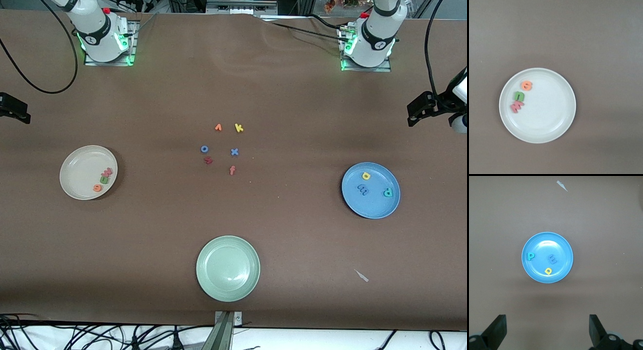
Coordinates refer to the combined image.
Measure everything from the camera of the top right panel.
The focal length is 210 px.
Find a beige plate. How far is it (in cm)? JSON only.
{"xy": [545, 121], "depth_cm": 57.0}
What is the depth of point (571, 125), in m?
0.574
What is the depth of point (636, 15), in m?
0.505
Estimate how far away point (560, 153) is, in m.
0.596
